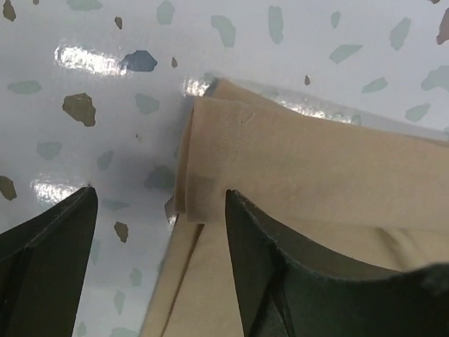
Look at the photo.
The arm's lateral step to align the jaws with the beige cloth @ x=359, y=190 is 10 centimeters to the right.
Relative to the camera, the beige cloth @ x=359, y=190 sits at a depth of 18 centimeters.
